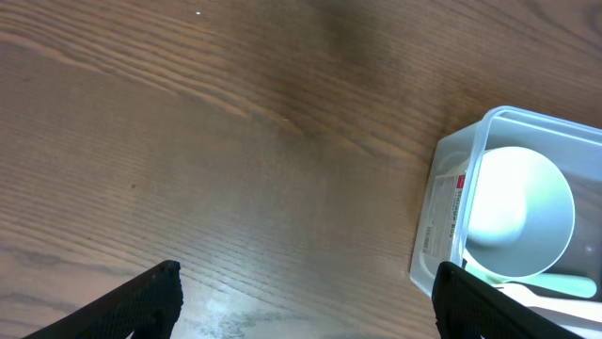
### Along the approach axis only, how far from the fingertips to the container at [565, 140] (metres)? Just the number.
0.189

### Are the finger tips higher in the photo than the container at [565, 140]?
no

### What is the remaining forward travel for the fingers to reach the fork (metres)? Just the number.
0.167

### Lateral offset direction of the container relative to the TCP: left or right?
right

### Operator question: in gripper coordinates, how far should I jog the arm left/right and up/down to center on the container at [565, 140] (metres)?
right by 0.239, down by 0.025

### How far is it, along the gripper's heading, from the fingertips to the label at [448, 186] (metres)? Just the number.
0.177

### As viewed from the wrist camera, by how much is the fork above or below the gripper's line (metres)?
down by 0.218

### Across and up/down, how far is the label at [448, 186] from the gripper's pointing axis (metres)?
right by 0.135, down by 0.066

